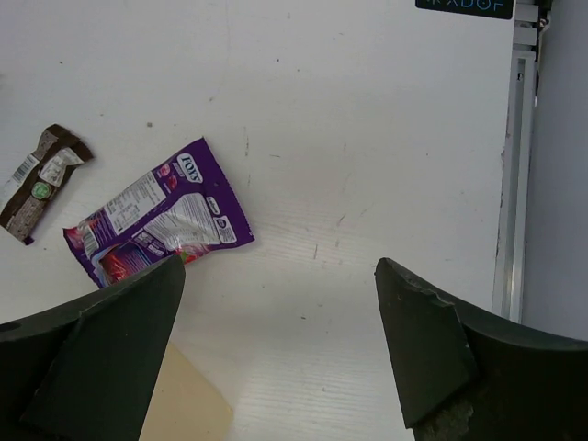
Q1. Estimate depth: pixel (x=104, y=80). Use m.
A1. 0.402 m

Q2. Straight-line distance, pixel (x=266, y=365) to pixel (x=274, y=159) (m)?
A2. 0.215 m

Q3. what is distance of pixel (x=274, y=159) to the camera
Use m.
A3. 0.390 m

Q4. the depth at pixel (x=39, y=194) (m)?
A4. 0.368 m

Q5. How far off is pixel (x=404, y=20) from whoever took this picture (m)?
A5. 0.406 m

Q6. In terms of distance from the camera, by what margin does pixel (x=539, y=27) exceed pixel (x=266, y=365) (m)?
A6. 0.057 m

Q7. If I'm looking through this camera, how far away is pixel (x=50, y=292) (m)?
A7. 0.377 m

